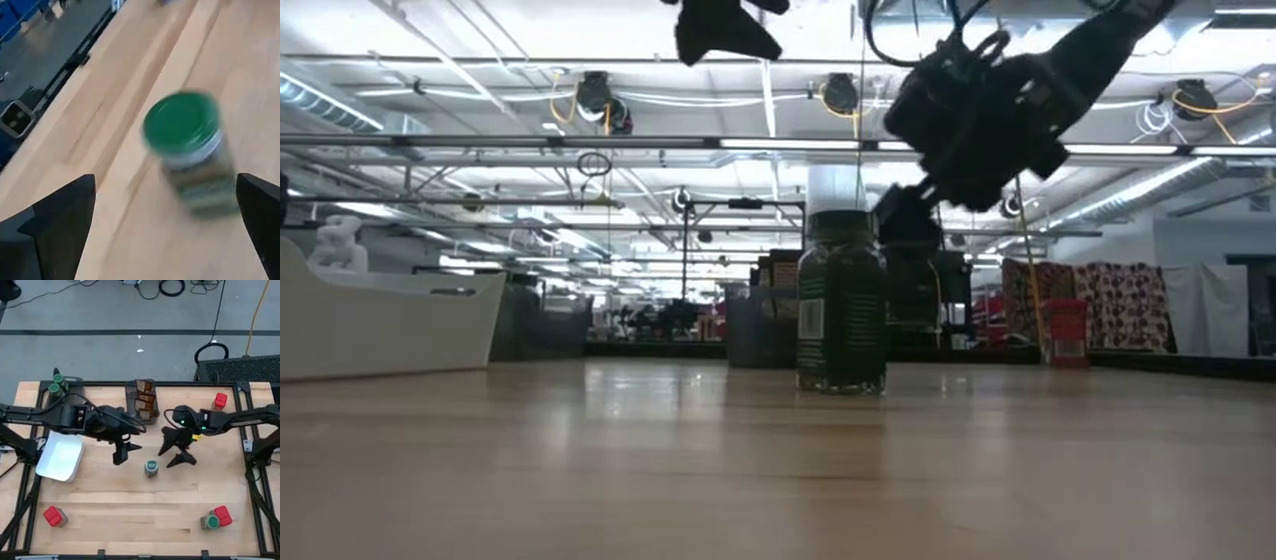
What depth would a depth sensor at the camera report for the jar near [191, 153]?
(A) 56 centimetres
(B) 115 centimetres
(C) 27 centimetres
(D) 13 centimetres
D

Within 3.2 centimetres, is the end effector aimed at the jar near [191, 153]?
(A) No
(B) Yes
B

